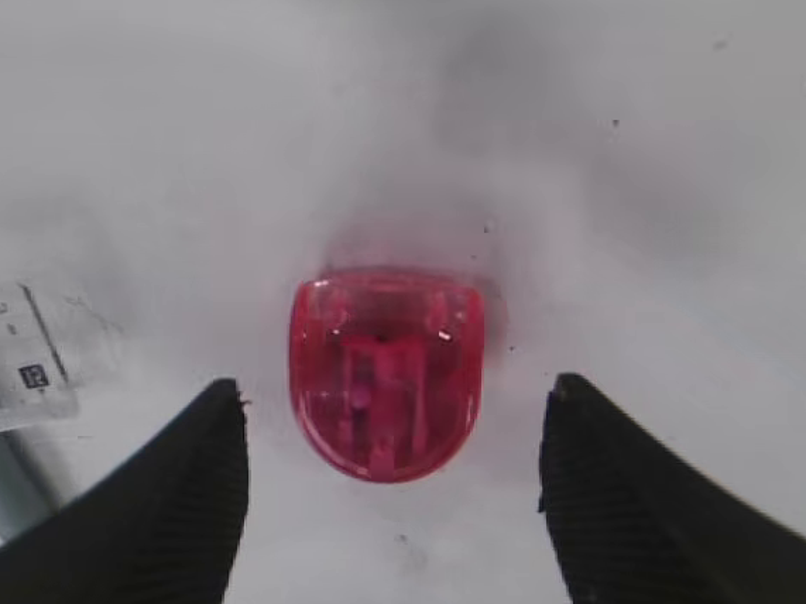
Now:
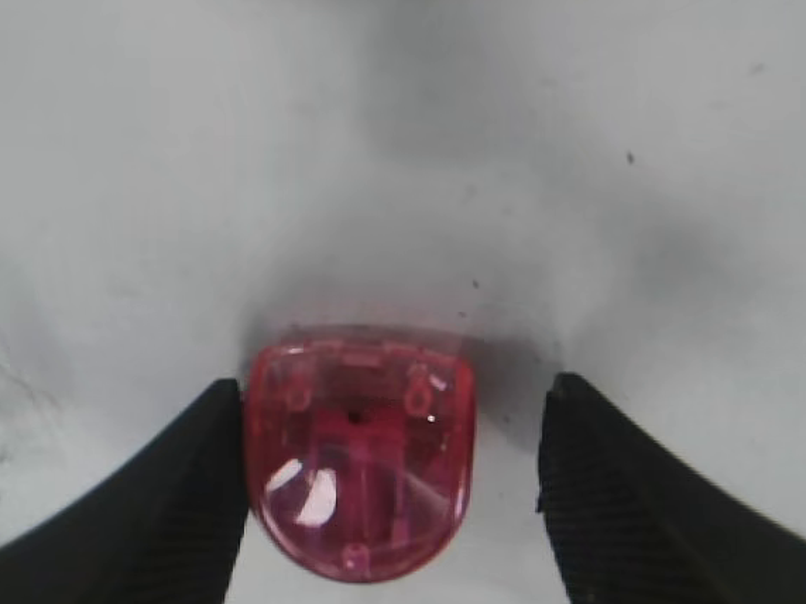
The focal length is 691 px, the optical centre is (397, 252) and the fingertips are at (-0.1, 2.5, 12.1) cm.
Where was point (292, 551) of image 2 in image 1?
[328, 451]
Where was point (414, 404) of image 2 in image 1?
[433, 324]
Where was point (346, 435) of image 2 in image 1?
[374, 351]
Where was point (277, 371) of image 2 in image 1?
[315, 297]
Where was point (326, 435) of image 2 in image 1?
[357, 351]
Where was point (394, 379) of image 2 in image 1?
[416, 304]
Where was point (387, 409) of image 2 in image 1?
[410, 330]
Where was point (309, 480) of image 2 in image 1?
[343, 389]
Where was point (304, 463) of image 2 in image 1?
[338, 374]
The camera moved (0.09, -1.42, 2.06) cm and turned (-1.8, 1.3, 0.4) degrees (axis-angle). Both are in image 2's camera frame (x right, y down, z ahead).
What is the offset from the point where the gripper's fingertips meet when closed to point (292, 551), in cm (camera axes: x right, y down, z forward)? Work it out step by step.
Same point in image 1: (328, 451)
Lens distortion: small
Without the rotation = (328, 451) rotated by (1.8, -1.3, -0.4) degrees = (314, 429)
Parallax in y = 429 − 551 = -122 px
Pixels from centre = 429 − 252 = 177 px
Depth = (focal length × move down − pixels from centre × move ahead) ÷ parallax = (691 × (-1.42) − 177 × 2.06) ÷ (-122) = (-981.22 − 364.62) ÷ (-122) = -1345.84 ÷ (-122) = 11.0 cm
Right of the camera = (x − centre x) × depth ÷ focal length = (292 − 397) × 11.0 ÷ 691 = -1.7 cm
Down from the camera = (y − centre y) × depth ÷ focal length = (551 − 252) × 11.0 ÷ 691 = 4.8 cm
Offset = (right, down, depth) − fingertips = (-1.7, 4.8, 11.0) − (-0.1, 2.5, 12.1) = (-1.6, 2.3, -1.1) cm
Between the fingers? maybe
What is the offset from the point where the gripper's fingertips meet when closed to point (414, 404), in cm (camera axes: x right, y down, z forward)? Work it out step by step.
Same point in image 1: (433, 324)
Lens distortion: small
Without the rotation = (433, 324) rotated by (1.8, -1.3, -0.4) degrees = (418, 302)
Parallax in y = 302 − 404 = -102 px
Pixels from centre = 302 − 252 = 50 px
Depth = (focal length × move down − pixels from centre × move ahead) ÷ parallax = (691 × (-1.42) − 50 × 2.06) ÷ (-102) = (-981.22 − 103) ÷ (-102) = -1084.22 ÷ (-102) = 10.6 cm
Right of the camera = (x − centre x) × depth ÷ focal length = (414 − 397) × 10.6 ÷ 691 = 0.3 cm
Down from the camera = (y − centre y) × depth ÷ focal length = (404 − 252) × 10.6 ÷ 691 = 2.3 cm
Offset = (right, down, depth) − fingertips = (0.3, 2.3, 10.6) − (-0.1, 2.5, 12.1) = (0.4, -0.2, -1.5) cm
Between the fingers? yes
